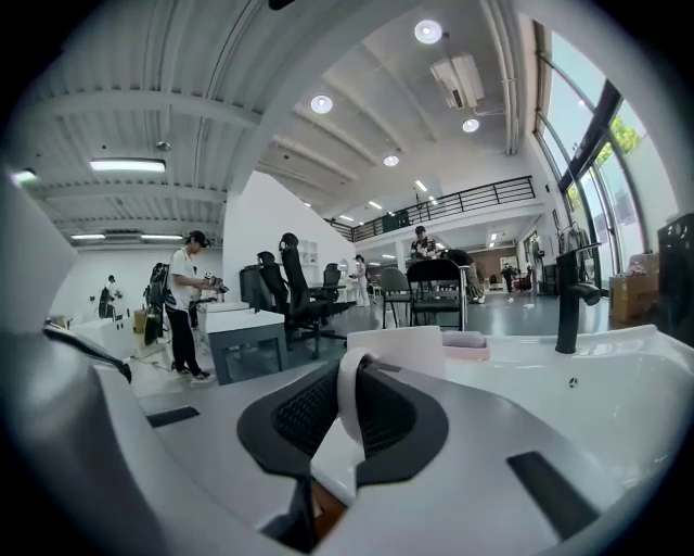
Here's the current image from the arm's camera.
(1) quick check: the surface at 436,232 or the surface at 275,234 closer to cam?
Solution: The surface at 275,234 is nearer the lens.
(2) quick check: the surface at 491,351 or the surface at 259,328 closer to cam?
Solution: The surface at 491,351 is nearer the lens.
(3) quick check: the surface at 244,251 or the surface at 283,144 closer to cam?
Solution: The surface at 244,251 is nearer the lens.
(4) What is the depth value of the surface at 292,330? (in m)
Solution: About 1.85 meters from the camera.
(5) Judging from the image, how far is the surface at 283,144 from the surface at 259,328? (in m)
Solution: I'd say 6.06 meters.
